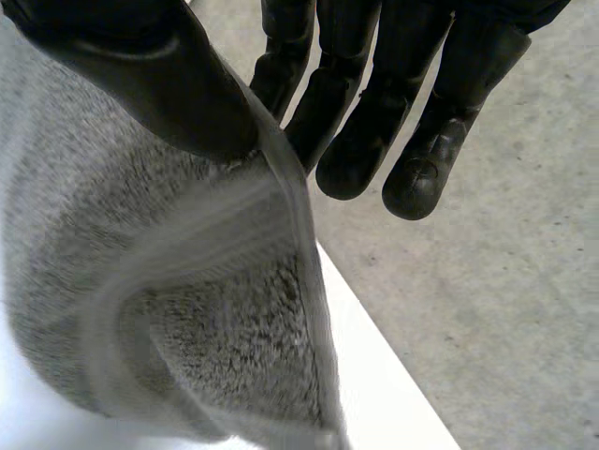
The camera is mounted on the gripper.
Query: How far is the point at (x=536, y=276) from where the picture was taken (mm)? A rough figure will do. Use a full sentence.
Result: From where the picture was taken, the point at (x=536, y=276) is about 609 millimeters away.
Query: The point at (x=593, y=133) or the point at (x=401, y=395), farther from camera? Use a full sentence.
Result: Measured from the camera, the farther of the point at (x=593, y=133) and the point at (x=401, y=395) is the point at (x=401, y=395).
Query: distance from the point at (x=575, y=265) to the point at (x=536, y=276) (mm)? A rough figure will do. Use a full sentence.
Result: A straight line from the point at (x=575, y=265) to the point at (x=536, y=276) would be 55 millimeters long.
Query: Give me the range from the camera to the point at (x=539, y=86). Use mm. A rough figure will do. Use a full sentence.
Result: From the lens, the point at (x=539, y=86) is about 592 millimeters away.
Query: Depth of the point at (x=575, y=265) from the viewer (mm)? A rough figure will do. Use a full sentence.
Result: The distance between the lens and the point at (x=575, y=265) is 583 millimeters.
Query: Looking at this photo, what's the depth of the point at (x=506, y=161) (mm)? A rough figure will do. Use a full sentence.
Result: The camera's distance to the point at (x=506, y=161) comes out to 621 millimeters.
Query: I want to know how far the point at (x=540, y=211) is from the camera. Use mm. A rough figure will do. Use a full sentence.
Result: Seen from the camera, the point at (x=540, y=211) lies at a depth of 602 millimeters.
